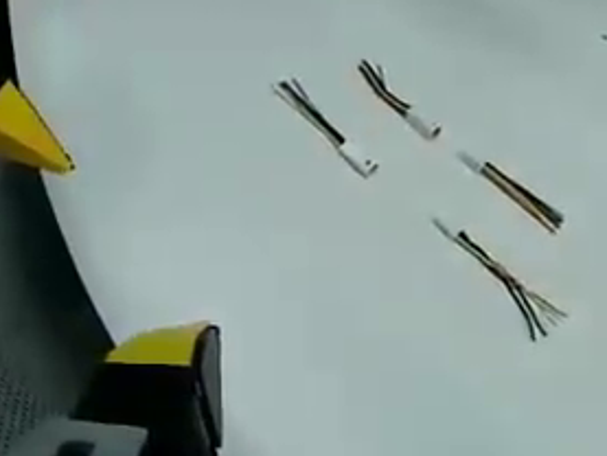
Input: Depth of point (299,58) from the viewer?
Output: Around 13.7 inches.
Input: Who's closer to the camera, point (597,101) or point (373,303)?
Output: Point (373,303) is the nearer one.
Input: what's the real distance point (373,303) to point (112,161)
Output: ~6.8 inches
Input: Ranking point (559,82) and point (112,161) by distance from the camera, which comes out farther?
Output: The farther one is point (559,82).
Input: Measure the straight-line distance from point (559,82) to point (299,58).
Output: approx 9.8 inches
